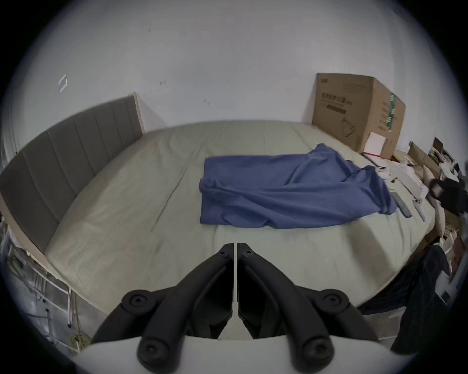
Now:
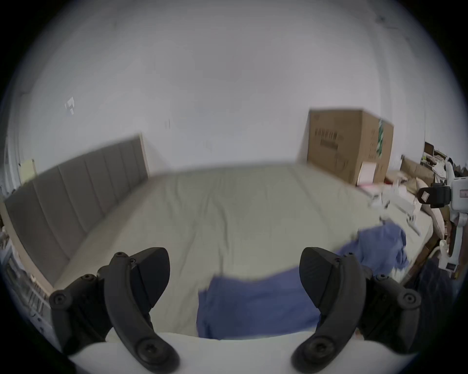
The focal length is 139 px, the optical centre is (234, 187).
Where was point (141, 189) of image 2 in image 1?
[134, 145]
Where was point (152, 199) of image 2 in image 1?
[143, 152]
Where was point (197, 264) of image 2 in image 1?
[178, 211]
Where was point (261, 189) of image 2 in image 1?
[260, 141]
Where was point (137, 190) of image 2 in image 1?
[129, 146]
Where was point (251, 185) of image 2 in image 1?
[249, 137]
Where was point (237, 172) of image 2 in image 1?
[236, 126]
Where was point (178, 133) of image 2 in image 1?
[174, 88]
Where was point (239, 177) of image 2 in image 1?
[238, 130]
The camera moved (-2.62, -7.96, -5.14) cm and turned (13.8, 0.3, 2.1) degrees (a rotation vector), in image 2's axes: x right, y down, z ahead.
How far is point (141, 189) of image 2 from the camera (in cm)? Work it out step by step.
In image 1: (134, 145)
Lens distortion: too large to triangulate
Estimated depth ≈ 80.3 cm
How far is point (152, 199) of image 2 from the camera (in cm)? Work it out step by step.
In image 1: (143, 152)
Lens distortion: too large to triangulate
Estimated depth ≈ 67.2 cm
